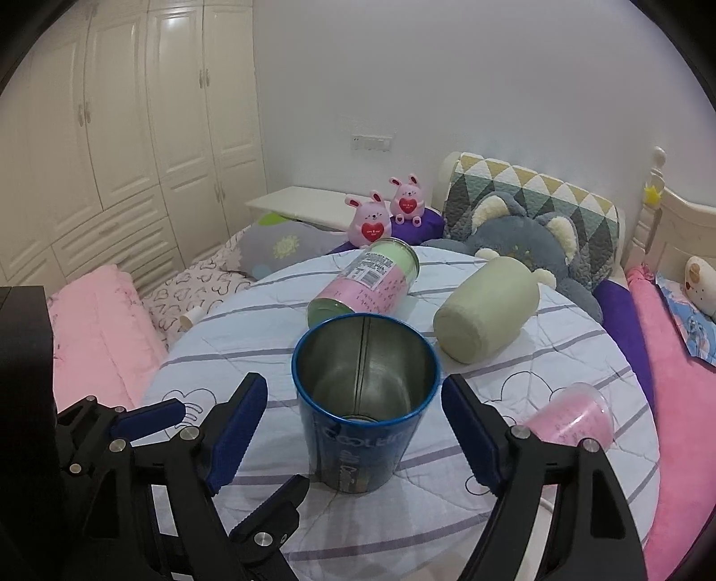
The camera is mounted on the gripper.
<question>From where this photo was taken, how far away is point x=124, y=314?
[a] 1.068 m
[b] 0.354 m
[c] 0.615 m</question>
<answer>c</answer>
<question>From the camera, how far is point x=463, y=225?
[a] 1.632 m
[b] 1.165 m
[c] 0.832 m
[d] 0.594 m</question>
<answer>c</answer>
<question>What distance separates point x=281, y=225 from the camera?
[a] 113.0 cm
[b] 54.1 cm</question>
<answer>a</answer>
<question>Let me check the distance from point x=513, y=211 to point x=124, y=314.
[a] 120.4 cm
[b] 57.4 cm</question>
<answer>a</answer>
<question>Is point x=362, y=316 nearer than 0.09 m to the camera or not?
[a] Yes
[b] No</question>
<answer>b</answer>
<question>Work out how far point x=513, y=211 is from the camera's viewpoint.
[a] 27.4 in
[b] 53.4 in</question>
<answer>a</answer>
